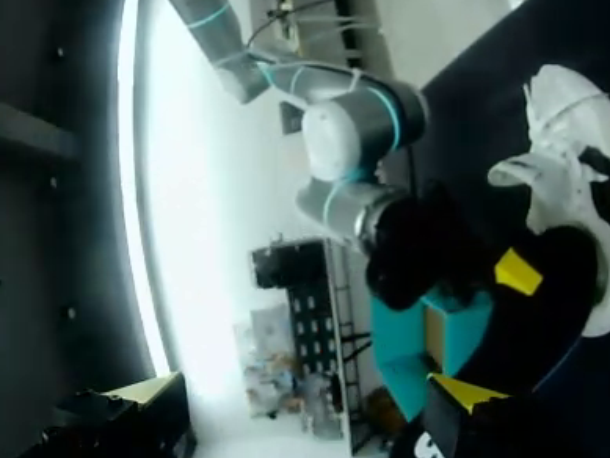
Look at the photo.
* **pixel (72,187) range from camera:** 2.73 m.
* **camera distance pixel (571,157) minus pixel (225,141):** -2.95 m.
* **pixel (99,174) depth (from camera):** 2.79 m.
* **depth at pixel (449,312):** 0.39 m.
